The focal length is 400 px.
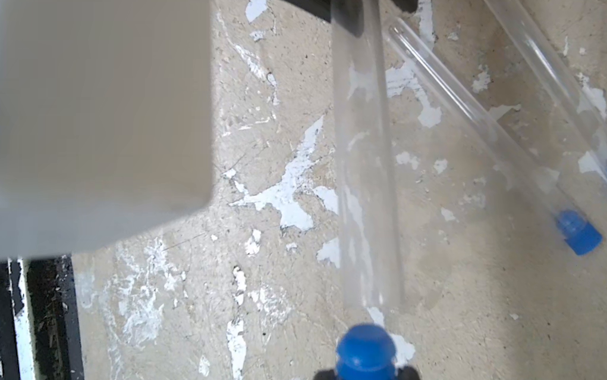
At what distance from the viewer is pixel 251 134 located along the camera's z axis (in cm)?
23.9

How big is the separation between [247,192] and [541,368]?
7.54 inches

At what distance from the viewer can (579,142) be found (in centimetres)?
20.7

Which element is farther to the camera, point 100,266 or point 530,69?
point 100,266

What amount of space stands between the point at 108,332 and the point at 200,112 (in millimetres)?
250

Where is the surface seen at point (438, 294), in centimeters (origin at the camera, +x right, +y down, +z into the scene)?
(7.8, 5.5, 22.3)

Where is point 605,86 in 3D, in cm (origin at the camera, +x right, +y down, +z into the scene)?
(17.2, -5.5, 20.3)

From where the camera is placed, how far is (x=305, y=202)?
235 mm

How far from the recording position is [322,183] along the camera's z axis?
23.3 centimetres

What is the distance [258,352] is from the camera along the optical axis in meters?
0.242

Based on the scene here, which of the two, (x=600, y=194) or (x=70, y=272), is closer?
(x=600, y=194)

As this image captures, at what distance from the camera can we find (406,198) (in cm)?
22.4

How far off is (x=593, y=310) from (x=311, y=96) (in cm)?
19.7

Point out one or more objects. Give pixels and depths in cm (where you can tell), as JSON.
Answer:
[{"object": "held tube", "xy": [365, 182]}, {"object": "table", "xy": [552, 348], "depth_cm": 21.3}]

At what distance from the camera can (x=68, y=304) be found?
263 mm

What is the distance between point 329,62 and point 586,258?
180mm

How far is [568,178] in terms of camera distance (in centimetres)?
20.9
